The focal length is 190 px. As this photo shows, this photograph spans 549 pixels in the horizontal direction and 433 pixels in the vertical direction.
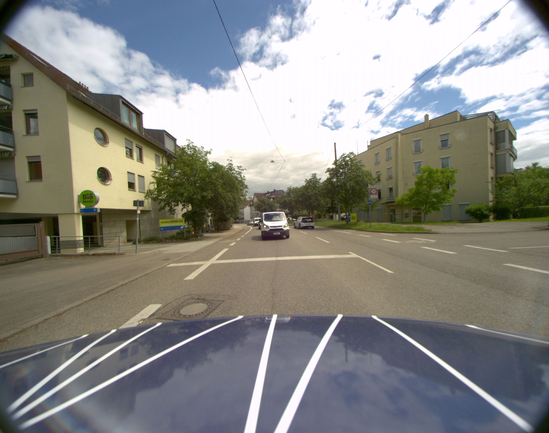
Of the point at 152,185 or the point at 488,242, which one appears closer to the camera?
the point at 488,242

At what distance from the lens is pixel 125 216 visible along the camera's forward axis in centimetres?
1666

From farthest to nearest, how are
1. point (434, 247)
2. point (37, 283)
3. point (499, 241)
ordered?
point (499, 241) → point (434, 247) → point (37, 283)

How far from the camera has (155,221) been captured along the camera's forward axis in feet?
63.1

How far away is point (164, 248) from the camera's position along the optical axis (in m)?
13.0

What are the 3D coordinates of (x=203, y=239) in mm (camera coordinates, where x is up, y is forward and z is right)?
(-2027, 19129, -7141)

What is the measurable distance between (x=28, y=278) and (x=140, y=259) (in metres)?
3.36

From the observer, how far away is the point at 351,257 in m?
7.49

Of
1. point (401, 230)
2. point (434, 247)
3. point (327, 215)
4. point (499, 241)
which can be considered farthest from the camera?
point (327, 215)

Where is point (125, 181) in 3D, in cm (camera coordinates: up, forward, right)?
(307, 1573, -1222)

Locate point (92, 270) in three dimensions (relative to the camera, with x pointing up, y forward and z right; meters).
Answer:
(-2.02, 7.53, -7.15)

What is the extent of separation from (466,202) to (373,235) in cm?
1810

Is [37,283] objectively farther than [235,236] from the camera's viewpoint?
No

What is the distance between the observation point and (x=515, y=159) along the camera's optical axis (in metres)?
27.9

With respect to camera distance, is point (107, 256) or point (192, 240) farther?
point (192, 240)

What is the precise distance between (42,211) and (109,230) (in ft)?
14.0

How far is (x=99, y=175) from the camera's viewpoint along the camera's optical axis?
50.2ft

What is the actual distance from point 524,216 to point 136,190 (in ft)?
114

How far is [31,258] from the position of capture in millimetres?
8551

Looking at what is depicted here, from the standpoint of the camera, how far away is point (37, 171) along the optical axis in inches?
489

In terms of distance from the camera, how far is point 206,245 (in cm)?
1411

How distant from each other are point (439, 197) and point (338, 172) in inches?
397

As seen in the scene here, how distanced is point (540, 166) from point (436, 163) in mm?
27113
